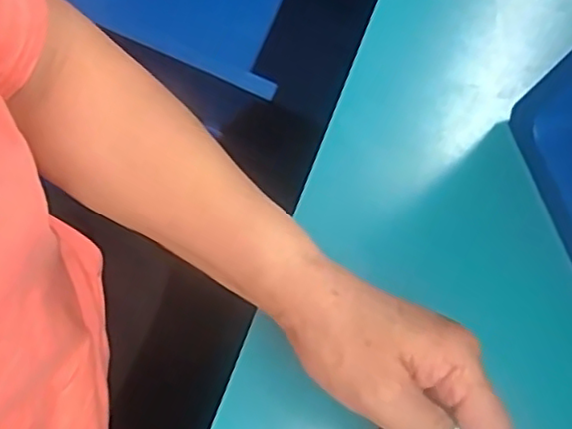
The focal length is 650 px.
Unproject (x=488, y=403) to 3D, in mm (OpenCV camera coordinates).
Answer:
(87, 82, 301)

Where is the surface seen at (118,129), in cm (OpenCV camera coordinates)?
(-8.8, -4.5, 33.3)

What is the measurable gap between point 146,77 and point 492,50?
23.2 cm

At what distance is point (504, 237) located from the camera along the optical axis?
17.30 inches

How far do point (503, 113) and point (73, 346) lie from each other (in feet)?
1.004

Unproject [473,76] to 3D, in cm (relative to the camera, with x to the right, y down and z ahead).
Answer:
(11.9, -9.0, 43.5)

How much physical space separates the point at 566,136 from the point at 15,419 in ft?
1.136

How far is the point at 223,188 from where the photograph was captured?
0.333 metres

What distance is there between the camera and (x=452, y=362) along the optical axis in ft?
0.976

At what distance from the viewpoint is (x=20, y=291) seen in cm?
28.8

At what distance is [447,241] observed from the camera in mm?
475

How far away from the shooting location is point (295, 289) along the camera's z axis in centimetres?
31.1

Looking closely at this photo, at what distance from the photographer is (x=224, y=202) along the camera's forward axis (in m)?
0.327

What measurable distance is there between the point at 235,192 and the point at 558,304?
0.213 meters

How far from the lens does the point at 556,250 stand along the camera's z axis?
0.410 m

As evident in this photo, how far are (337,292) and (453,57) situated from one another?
0.209 metres

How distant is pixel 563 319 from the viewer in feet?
1.351
